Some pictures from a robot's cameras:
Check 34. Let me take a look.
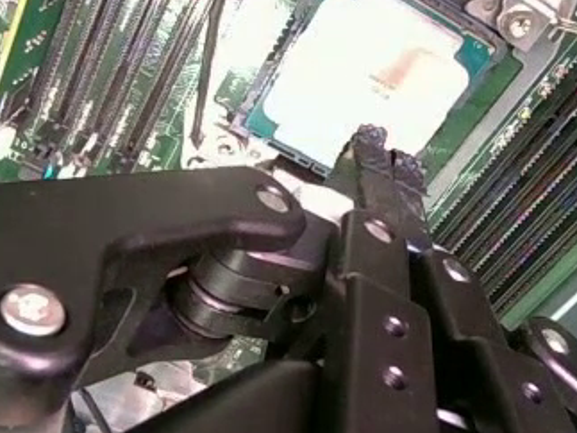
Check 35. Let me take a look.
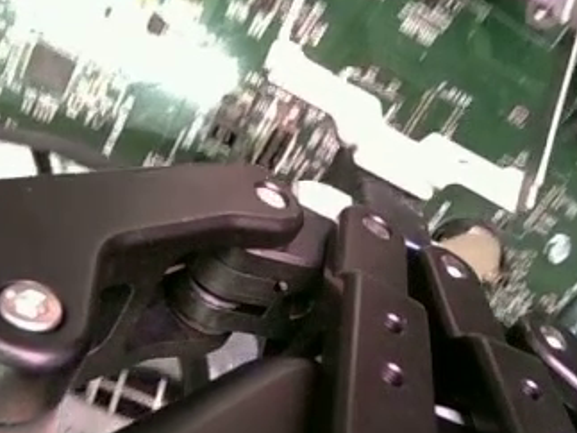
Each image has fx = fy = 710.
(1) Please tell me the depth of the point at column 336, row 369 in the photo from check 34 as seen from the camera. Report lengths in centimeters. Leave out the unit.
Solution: 8.1
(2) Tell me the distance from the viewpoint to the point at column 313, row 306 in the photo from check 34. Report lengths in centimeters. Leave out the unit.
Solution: 11.3
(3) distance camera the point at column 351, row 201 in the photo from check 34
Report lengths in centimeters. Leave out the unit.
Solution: 14.0
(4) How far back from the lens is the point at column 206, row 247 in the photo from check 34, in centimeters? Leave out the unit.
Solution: 10.2
